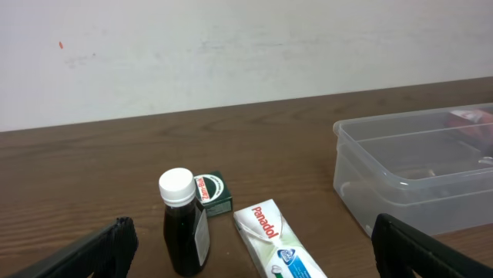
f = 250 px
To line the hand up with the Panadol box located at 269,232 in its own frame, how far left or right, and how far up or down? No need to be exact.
2cm right and 13cm down
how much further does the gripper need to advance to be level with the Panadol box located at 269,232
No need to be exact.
approximately 12cm
